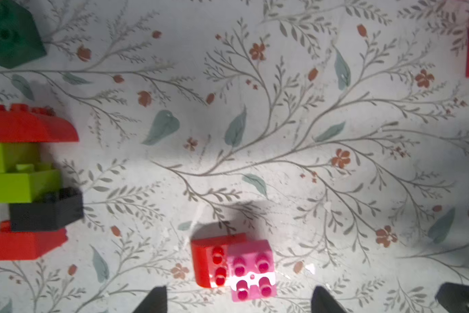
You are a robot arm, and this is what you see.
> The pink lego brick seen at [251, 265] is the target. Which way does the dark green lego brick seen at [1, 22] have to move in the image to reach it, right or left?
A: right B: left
A
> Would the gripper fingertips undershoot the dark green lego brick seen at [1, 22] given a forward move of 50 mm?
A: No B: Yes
B
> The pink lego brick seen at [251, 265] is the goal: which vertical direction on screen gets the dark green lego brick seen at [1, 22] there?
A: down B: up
A
